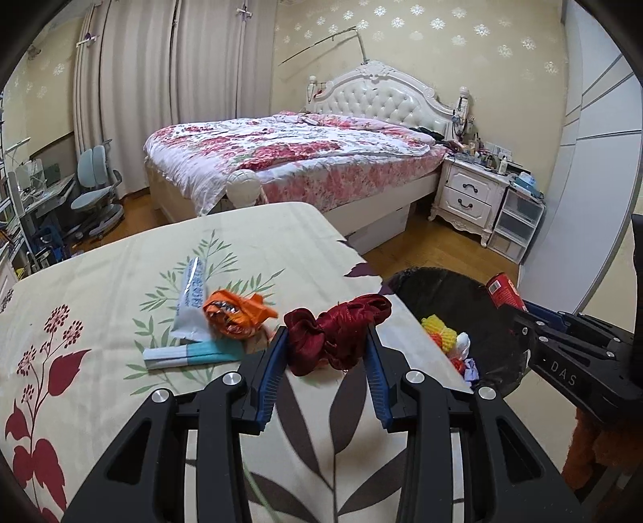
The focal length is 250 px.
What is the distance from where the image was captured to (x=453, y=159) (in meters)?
1.518

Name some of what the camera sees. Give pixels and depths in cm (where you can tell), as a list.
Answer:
- table (100, 290)
- bed (289, 160): 74.5 cm
- white tube (191, 302): 20.7 cm
- white nightstand (470, 197): 154.6 cm
- desk chair (96, 188)
- teal-and-white box (193, 354): 17.9 cm

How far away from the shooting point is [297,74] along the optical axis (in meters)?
2.494

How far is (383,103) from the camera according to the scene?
1.969m

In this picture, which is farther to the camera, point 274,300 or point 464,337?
point 464,337

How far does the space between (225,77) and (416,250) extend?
2856mm

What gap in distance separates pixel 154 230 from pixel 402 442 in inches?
17.91

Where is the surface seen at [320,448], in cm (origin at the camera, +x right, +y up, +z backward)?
(-0.2, -12.4, -14.0)

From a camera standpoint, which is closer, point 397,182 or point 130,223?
point 397,182

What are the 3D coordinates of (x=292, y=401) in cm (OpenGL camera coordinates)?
(-2.3, -10.0, -16.8)

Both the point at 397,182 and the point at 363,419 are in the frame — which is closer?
the point at 363,419

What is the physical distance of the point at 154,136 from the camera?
1.331 m

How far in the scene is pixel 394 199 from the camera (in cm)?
130.7

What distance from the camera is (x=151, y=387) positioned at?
0.508 feet

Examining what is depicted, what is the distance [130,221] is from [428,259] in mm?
2468

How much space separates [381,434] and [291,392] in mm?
78

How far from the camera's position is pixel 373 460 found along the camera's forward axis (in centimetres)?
13.4

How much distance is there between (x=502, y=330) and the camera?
342 millimetres
